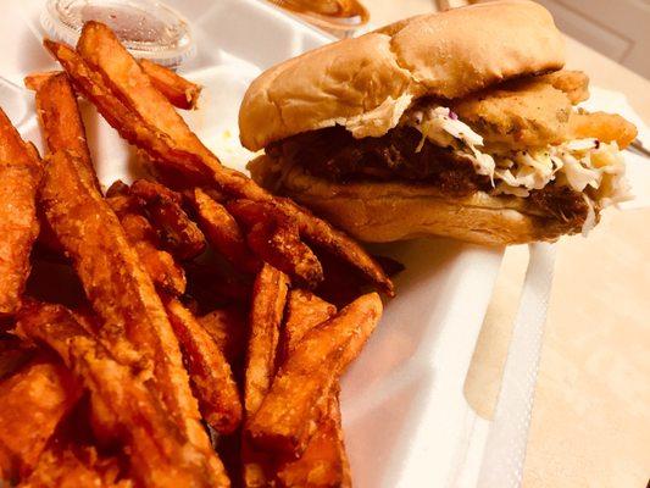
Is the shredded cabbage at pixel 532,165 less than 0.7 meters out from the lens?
Yes
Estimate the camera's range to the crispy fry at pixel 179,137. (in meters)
0.288 meters
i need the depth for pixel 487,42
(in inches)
11.3 inches
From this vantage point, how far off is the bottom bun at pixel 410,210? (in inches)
12.0 inches
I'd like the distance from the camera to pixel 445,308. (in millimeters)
284 millimeters
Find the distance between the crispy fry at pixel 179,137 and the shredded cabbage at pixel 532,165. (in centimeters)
10.6 centimeters
